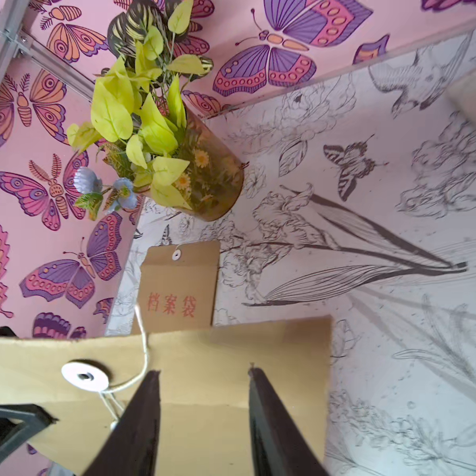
The white disc seen at x=81, y=374 lies roughly 3.1 inches from the fingertips.
In the gripper's camera frame, the direction toward the plant seen at x=144, y=113 is up.
In this image, the plant seen at x=144, y=113 sits on the gripper's left.
From where the picture was taken, the plant seen at x=144, y=113 is about 15.8 inches away.
